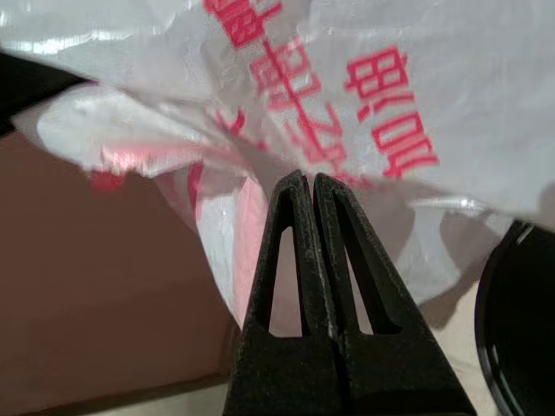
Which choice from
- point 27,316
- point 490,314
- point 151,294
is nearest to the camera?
point 490,314

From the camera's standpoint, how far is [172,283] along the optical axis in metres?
0.730

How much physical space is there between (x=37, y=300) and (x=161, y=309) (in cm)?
19.7

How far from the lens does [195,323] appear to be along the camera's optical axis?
791 mm

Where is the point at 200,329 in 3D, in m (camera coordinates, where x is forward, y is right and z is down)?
(0.805, -0.130, 0.206)

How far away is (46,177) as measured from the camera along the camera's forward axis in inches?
21.43

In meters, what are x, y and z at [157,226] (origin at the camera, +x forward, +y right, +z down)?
(0.685, -0.173, 0.027)

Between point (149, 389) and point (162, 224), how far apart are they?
265 mm

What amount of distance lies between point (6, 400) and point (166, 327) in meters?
0.238

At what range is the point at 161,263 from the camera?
2.312ft

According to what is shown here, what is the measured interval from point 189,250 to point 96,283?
158 millimetres

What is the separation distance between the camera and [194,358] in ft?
2.650

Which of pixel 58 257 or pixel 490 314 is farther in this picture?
pixel 58 257

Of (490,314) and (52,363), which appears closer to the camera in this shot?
(490,314)

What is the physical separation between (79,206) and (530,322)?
525mm

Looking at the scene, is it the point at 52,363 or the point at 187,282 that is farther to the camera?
the point at 187,282

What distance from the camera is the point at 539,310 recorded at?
0.510 meters

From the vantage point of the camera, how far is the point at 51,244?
22.35 inches

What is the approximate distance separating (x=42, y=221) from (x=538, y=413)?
544 mm

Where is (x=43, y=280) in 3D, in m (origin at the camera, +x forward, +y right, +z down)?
(0.569, -0.281, 0.087)

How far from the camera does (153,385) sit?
0.744 metres

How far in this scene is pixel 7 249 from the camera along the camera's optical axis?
1.732 feet

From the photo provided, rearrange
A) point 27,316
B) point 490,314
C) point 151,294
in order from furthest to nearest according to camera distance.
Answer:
1. point 151,294
2. point 27,316
3. point 490,314
